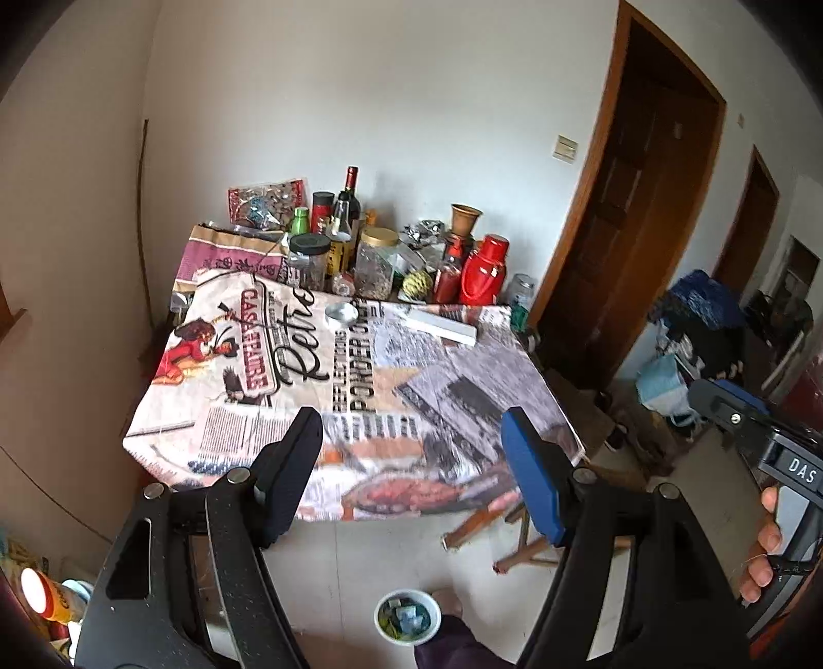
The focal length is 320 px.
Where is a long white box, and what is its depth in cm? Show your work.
Position in the image: (443, 327)
Edges: (404, 315), (476, 338)
Size in pixels = √((476 − 404)² + (338 − 315)²) = 76 px
Real size ≈ 16.5 cm
Distance from the camera = focal length × real size / size in pixels = 320 × 16.5 / 76 = 69.5 cm
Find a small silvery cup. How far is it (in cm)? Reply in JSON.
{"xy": [342, 313], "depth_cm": 65.5}
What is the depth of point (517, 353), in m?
0.68
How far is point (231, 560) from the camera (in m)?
0.04
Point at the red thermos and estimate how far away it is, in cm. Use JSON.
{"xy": [484, 278], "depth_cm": 71.8}
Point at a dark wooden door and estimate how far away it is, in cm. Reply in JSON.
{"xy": [633, 232], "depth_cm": 140.1}
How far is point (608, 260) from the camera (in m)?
1.59
